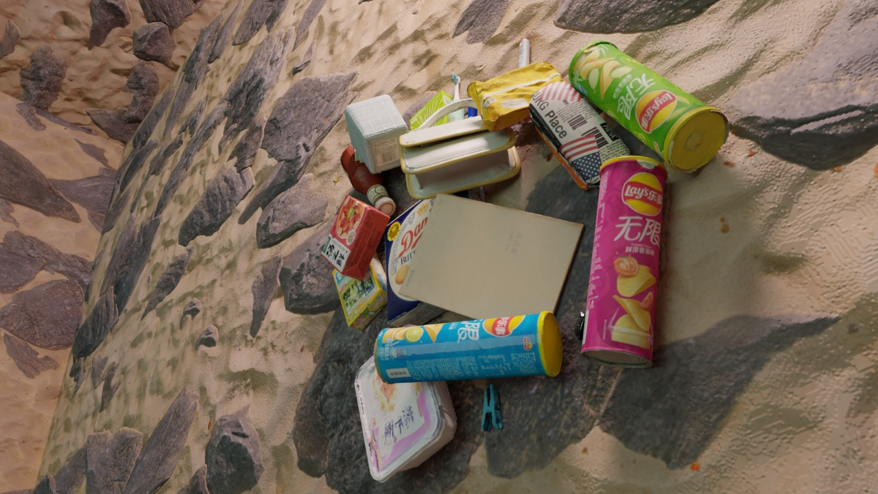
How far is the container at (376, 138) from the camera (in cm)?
109.7
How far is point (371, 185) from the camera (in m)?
1.09
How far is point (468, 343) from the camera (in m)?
0.69
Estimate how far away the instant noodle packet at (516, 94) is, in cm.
85.9
